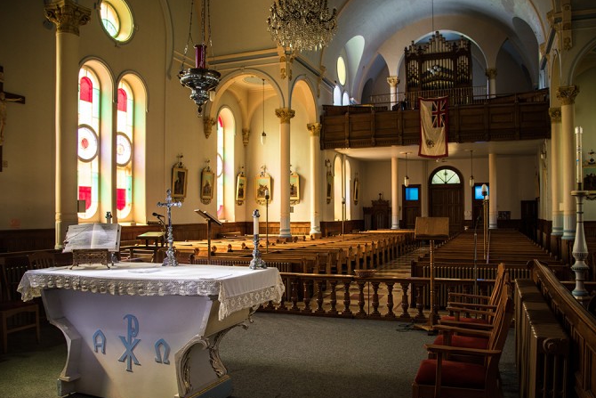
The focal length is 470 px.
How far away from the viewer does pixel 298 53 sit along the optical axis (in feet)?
48.4

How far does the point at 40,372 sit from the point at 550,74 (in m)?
13.6

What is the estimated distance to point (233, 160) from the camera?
1769cm

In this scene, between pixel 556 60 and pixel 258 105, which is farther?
pixel 258 105

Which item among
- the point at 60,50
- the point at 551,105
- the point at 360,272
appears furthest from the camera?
the point at 551,105

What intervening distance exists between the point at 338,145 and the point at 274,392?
13.4 meters

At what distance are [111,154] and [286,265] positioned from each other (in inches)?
242

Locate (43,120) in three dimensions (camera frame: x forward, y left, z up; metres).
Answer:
(9.61, 5.10, 1.56)

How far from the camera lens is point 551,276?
3.33 metres

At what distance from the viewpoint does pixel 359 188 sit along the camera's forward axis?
2278 cm

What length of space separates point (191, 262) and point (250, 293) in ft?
13.9

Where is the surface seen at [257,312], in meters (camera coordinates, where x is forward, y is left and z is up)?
(6.51, 0.56, -1.57)

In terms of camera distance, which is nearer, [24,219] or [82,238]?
[82,238]

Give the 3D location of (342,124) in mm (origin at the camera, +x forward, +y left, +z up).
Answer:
(16488, -1560, 2589)

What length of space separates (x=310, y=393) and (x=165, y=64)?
11.8 meters

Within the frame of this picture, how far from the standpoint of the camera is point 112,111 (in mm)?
11763

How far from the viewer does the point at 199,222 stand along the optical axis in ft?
48.8

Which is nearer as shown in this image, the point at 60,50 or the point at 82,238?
the point at 82,238

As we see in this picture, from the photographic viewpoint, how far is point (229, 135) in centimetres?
1768

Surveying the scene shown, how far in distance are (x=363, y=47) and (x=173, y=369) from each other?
18437 mm

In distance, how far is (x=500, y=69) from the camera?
69.8 ft

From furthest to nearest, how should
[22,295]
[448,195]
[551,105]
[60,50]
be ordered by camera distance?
1. [448,195]
2. [551,105]
3. [60,50]
4. [22,295]

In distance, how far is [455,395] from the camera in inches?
107
